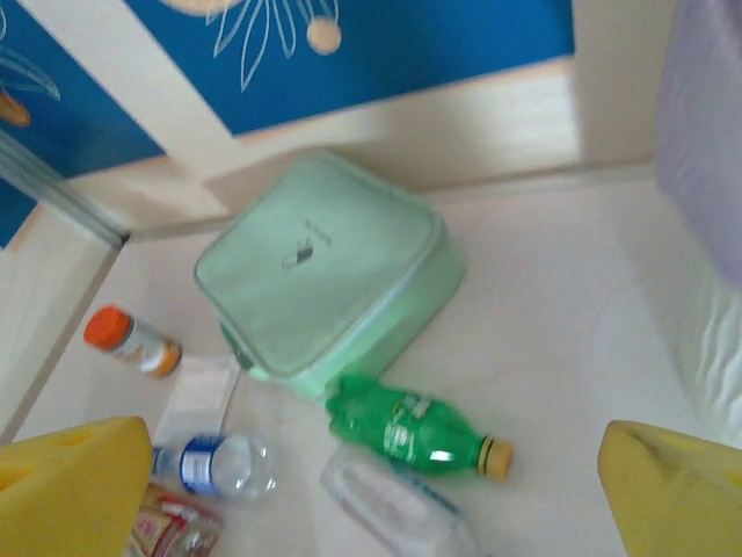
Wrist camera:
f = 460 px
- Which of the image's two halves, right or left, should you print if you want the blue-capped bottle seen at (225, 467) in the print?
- Left
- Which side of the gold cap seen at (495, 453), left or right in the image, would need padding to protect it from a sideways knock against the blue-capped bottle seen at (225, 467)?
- Left
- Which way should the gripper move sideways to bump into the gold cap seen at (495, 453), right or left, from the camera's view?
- Right
